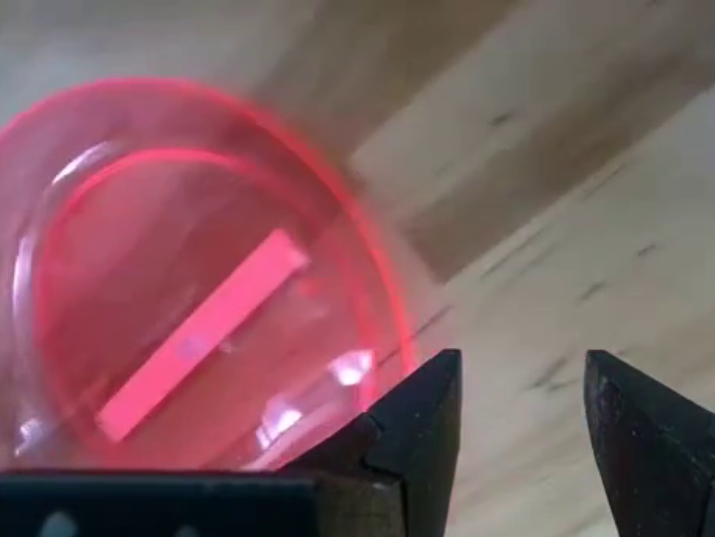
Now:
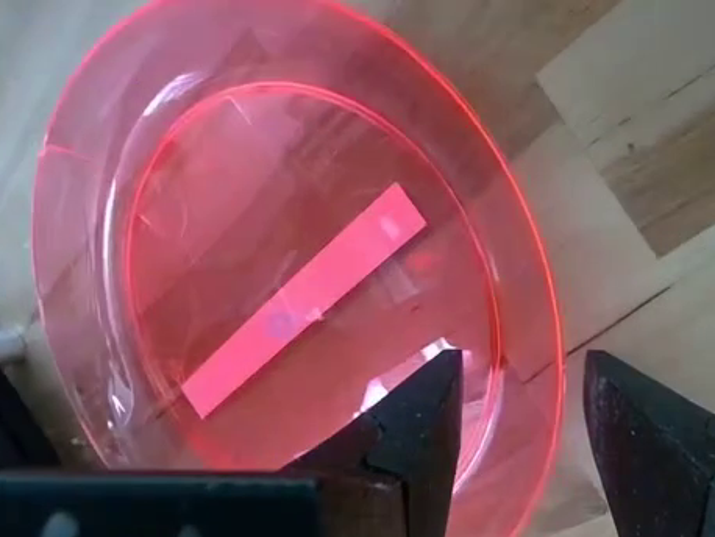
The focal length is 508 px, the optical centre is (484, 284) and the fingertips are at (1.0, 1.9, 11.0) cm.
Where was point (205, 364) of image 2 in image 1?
[120, 390]
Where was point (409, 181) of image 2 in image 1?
[287, 227]
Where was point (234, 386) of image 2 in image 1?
[147, 409]
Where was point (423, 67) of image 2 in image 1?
[280, 140]
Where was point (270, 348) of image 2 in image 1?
[178, 374]
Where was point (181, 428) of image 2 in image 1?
[101, 450]
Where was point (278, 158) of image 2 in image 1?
[171, 210]
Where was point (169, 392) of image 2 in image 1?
[87, 417]
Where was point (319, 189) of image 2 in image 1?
[209, 235]
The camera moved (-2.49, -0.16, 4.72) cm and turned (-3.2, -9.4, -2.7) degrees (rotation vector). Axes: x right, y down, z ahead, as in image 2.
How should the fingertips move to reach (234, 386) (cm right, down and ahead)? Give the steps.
Match in image 1: (147, 409)
Lens distortion: small
Without the rotation = (147, 409) rotated by (3.2, 9.4, 2.7) degrees = (255, 357)
Shift in y = 357 − 386 = -29 px
Pixels from centre = 357 − 284 = 73 px
Depth = (focal length × move down − pixels from centre × move ahead) ÷ shift = (508 × (-0.16) − 73 × 4.72) ÷ (-29) = (-81.28 − 344.56) ÷ (-29) = -425.84 ÷ (-29) = 14.7 cm
Right of the camera = (x − centre x) × depth ÷ focal length = (234 − 484) × 14.7 ÷ 508 = -7.2 cm
Down from the camera = (y − centre y) × depth ÷ focal length = (386 − 284) × 14.7 ÷ 508 = 3.0 cm
Offset = (right, down, depth) − fingertips = (-7.2, 3.0, 14.7) − (1.0, 1.9, 11.0) = (-8.2, 1.1, 3.7) cm
Between the fingers? no
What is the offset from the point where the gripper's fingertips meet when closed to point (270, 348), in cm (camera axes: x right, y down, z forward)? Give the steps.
Match in image 1: (178, 374)
Lens distortion: small
Without the rotation = (178, 374) rotated by (3.2, 9.4, 2.7) degrees = (281, 328)
Shift in y = 328 − 348 = -20 px
Pixels from centre = 328 − 284 = 44 px
Depth = (focal length × move down − pixels from centre × move ahead) ÷ shift = (508 × (-0.16) − 44 × 4.72) ÷ (-20) = (-81.28 − 207.68) ÷ (-20) = -288.96 ÷ (-20) = 14.4 cm
Right of the camera = (x − centre x) × depth ÷ focal length = (270 − 484) × 14.4 ÷ 508 = -6.1 cm
Down from the camera = (y − centre y) × depth ÷ focal length = (348 − 284) × 14.4 ÷ 508 = 1.8 cm
Offset = (right, down, depth) − fingertips = (-6.1, 1.8, 14.4) − (1.0, 1.9, 11.0) = (-7.1, -0.1, 3.4) cm
Between the fingers? no
